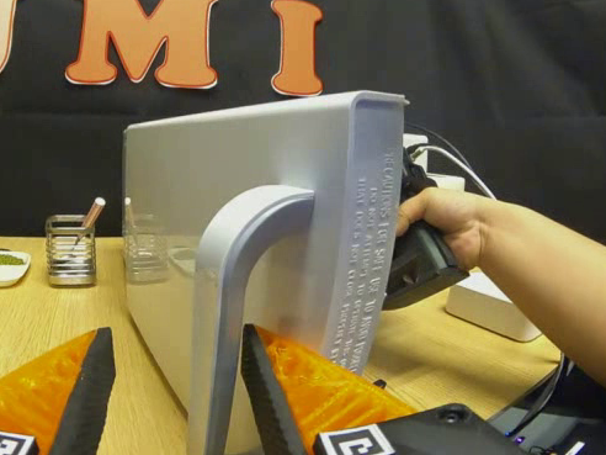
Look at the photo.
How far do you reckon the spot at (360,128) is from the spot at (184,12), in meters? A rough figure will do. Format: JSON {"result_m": 0.89}
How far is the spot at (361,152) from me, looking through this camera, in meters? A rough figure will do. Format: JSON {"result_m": 0.13}
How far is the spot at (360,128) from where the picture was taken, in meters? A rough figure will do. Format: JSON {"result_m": 0.13}
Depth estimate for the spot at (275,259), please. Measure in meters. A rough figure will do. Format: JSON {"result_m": 0.16}
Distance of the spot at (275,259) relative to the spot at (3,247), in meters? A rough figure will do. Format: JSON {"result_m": 0.76}
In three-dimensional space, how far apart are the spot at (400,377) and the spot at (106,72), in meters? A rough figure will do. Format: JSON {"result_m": 0.85}
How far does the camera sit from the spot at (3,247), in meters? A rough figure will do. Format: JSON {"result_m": 0.64}
